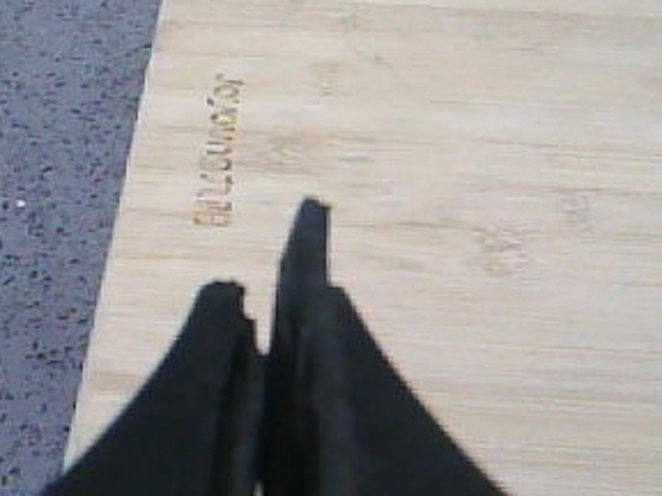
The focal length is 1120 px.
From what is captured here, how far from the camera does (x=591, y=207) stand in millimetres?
327

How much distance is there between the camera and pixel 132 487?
0.080 m

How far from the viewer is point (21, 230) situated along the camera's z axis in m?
0.325

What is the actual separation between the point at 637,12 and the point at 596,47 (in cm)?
3.0

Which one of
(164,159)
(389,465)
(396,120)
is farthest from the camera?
(396,120)

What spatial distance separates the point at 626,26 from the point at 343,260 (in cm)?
15.9

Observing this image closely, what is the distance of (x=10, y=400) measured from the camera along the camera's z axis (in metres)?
0.283

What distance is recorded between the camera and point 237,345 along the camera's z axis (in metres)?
0.110

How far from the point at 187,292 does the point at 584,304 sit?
10.3cm

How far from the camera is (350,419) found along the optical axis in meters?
0.092

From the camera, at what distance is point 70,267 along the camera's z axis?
316 mm

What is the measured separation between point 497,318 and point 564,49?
0.129 m

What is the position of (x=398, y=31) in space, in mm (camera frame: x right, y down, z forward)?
(24, -75, 384)

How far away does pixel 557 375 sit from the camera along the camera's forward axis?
282mm

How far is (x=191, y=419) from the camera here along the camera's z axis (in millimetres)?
92

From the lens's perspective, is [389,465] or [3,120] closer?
[389,465]

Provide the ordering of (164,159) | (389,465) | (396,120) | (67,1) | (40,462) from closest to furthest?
(389,465) → (40,462) → (164,159) → (396,120) → (67,1)

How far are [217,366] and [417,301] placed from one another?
0.196 m

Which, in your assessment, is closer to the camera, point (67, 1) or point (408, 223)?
point (408, 223)

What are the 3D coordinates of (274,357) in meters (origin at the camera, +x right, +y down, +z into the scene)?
(-0.006, 0.012, 0.126)

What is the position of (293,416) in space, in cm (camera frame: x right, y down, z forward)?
(-0.4, 1.5, 10.7)

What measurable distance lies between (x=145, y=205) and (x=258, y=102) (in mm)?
58
